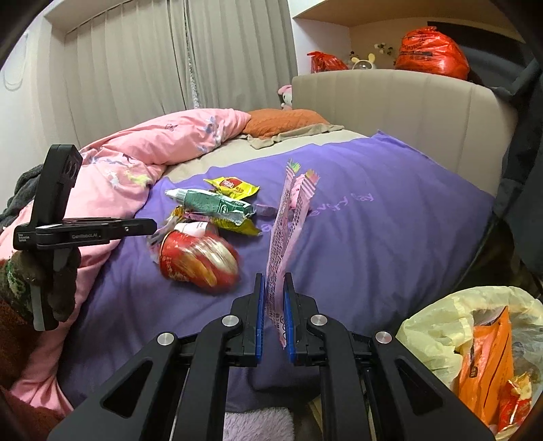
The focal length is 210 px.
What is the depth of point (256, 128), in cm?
89.5
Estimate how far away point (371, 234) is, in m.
0.311
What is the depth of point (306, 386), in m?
0.177
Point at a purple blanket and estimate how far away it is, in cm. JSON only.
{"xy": [393, 228], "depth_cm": 31.4}
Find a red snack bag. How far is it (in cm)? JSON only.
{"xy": [206, 261], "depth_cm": 24.7}
